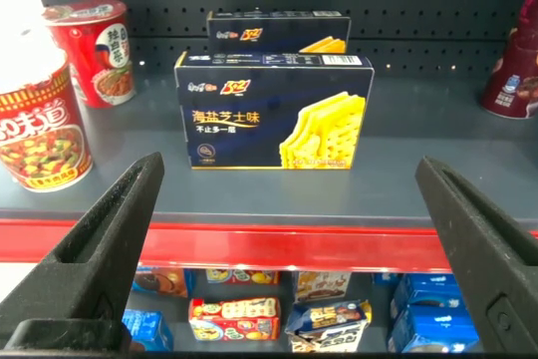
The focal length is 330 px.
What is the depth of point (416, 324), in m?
0.504
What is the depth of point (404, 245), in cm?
27.0
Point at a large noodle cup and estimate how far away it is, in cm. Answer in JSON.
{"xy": [26, 120], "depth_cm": 24.4}
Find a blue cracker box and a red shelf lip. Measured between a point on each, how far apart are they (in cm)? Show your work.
Blue cracker box: at (274, 105), depth: about 27.7 cm
Red shelf lip: at (285, 247), depth: about 27.6 cm
Difference across the image: about 12.1 cm
Depth difference = 27.7 - 27.6 = 0.1 cm
Straight-line distance = sqrt(difference across the image^2 + depth difference^2) = sqrt(12.1^2 + 0.1^2) = 12.1 cm
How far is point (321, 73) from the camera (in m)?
0.259
